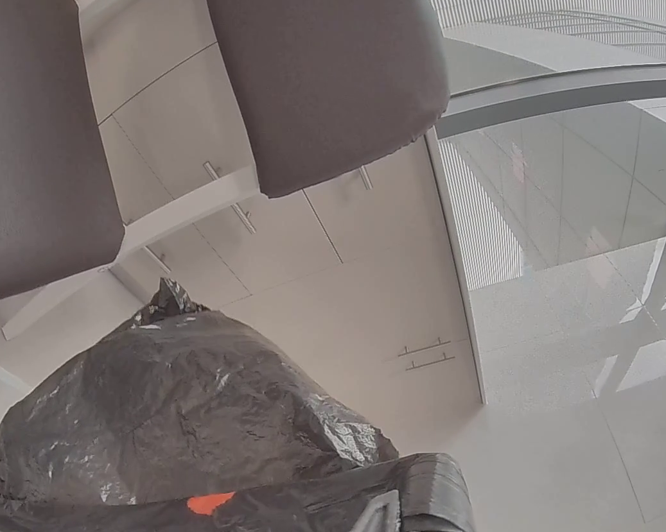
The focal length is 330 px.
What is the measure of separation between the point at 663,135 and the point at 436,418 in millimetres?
1470

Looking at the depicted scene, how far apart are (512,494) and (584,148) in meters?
1.23

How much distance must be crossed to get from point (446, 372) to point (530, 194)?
0.75 metres

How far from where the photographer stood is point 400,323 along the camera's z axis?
800 mm

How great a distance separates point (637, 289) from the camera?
1.10 metres

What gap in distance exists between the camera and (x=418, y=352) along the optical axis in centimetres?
87.4

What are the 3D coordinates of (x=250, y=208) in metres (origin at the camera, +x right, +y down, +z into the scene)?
(-0.151, -0.107, 0.621)

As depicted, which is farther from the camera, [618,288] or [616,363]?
[618,288]

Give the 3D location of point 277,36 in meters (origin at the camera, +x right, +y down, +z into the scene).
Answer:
(-0.058, -0.216, 0.291)

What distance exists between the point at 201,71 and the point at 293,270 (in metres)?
0.40

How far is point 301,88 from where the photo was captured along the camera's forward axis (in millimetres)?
294

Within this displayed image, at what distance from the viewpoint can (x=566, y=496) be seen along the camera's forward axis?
2.241ft

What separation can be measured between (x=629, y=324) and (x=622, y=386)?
313 millimetres

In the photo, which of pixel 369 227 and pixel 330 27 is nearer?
pixel 330 27

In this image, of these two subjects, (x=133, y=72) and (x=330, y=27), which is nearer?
(x=330, y=27)

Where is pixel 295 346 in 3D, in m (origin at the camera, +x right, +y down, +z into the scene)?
(-0.103, 0.213, 0.879)

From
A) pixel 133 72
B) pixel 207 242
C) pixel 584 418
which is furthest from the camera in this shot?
pixel 584 418

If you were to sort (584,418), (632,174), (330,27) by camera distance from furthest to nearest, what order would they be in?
(632,174), (584,418), (330,27)

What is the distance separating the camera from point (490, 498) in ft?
2.59

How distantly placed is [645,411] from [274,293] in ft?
4.10

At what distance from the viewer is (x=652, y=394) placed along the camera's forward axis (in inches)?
30.23

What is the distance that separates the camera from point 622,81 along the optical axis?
729mm

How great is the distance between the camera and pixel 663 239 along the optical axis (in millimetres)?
1215
